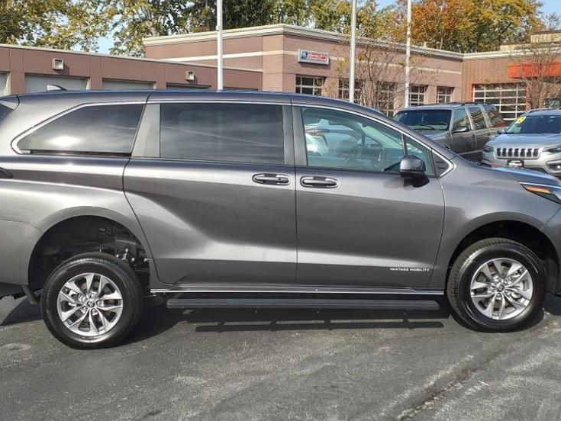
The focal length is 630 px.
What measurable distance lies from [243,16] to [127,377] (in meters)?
47.5

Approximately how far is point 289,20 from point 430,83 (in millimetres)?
19651

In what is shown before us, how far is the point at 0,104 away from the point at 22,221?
0.97 metres

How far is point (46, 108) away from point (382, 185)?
2614mm

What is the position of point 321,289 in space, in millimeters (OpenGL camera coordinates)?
(311, -597, -4778)

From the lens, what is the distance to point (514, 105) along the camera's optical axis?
43268mm

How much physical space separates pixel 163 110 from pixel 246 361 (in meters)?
1.98

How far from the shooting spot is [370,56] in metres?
25.5

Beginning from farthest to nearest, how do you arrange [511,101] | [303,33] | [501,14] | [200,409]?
1. [501,14]
2. [511,101]
3. [303,33]
4. [200,409]

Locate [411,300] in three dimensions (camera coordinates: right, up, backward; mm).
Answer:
(1035, -712, -5043)

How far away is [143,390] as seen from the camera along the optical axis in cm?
398

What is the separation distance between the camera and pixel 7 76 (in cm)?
2674

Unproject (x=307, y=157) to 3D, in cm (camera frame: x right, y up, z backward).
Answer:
(20, 40, -478)

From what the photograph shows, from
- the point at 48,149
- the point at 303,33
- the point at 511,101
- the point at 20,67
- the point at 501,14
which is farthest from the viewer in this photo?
the point at 501,14

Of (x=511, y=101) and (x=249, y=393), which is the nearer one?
(x=249, y=393)

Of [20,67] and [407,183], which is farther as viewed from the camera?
[20,67]

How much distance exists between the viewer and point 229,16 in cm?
4924

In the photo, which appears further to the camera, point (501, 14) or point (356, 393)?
point (501, 14)

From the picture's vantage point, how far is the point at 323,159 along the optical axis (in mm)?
4821

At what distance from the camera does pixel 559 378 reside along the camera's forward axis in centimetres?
419

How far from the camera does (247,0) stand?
48.3 meters

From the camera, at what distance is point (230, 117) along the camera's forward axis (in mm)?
4809

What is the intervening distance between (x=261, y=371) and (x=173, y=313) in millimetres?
1582
